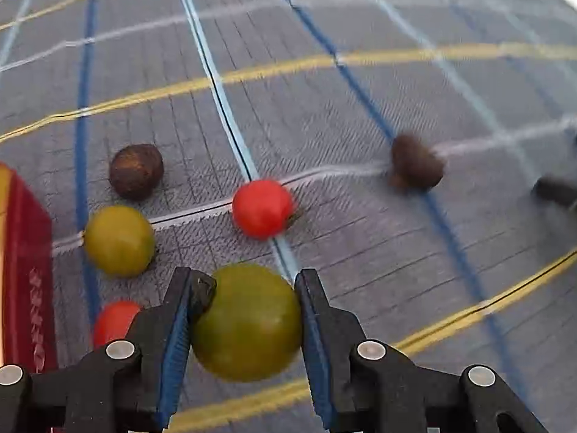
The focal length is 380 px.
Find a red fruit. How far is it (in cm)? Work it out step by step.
Pixel: (261, 207)
Endpoints: (247, 237), (276, 180)
Size in the image = √((276 - 247)² + (237 - 180)²) = 64 px
Physical size ≈ 3.2 cm
Distance from the camera = focal length · physical size / size in the image = 380 · 3.2 / 64 = 19.0 cm
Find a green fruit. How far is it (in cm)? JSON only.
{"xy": [248, 326], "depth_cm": 9.5}
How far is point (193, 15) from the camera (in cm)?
34.4
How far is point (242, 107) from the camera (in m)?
0.26
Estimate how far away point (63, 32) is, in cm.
34.1
